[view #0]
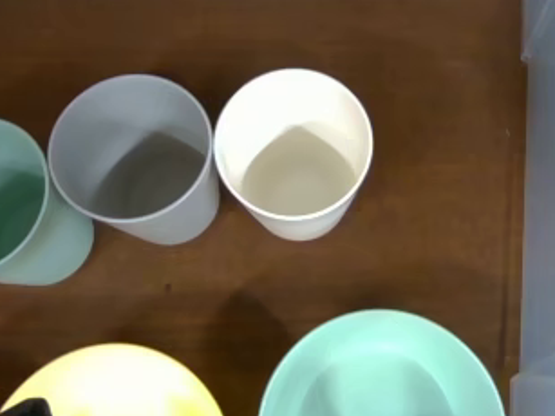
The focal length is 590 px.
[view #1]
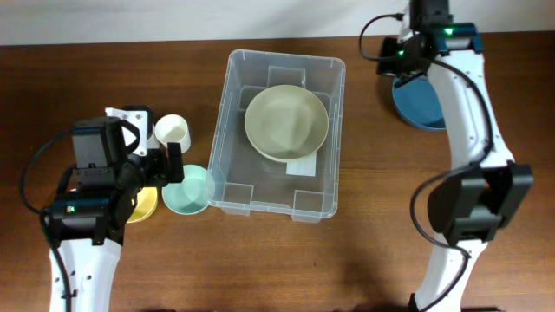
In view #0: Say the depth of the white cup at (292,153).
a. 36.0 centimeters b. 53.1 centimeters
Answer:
a
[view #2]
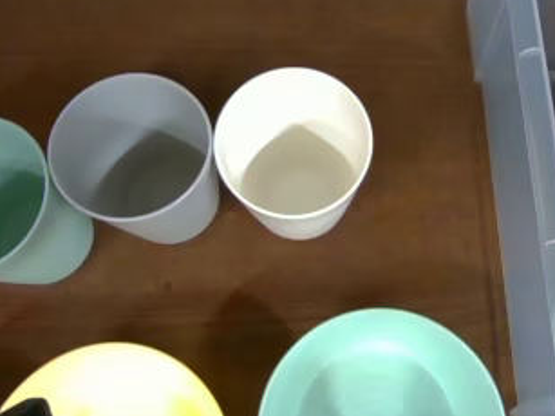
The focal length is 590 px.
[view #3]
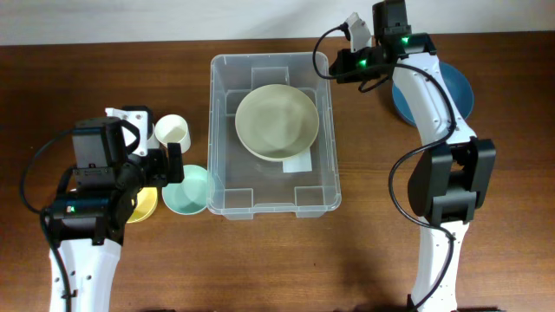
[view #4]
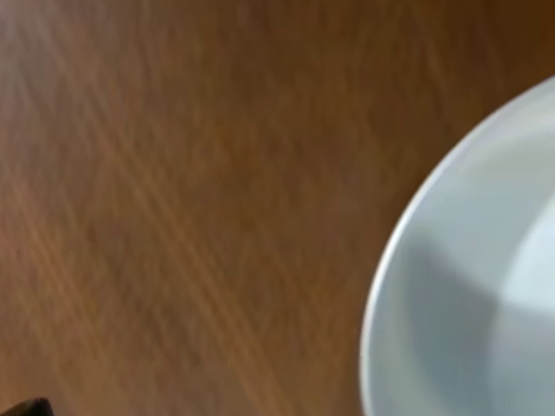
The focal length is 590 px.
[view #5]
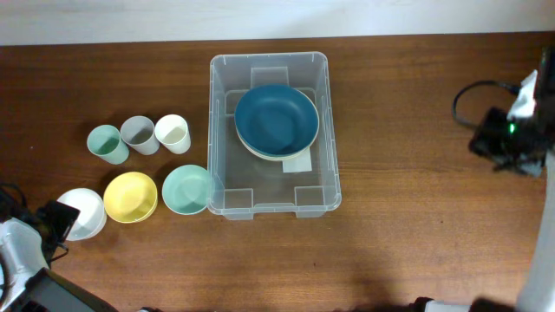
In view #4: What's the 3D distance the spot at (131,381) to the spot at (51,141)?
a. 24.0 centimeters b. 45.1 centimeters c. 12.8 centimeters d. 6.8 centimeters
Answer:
d
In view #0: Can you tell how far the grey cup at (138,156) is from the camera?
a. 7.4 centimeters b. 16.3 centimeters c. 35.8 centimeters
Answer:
c
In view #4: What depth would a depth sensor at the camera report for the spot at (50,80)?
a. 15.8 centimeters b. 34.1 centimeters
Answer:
a
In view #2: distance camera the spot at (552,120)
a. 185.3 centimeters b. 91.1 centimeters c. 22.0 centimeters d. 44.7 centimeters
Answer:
c
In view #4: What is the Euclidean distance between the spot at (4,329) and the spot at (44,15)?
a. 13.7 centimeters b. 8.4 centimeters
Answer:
b
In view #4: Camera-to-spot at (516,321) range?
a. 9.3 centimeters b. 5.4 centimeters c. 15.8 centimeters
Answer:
c
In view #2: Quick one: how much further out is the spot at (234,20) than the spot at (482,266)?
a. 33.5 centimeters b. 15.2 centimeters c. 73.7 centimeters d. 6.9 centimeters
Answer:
d
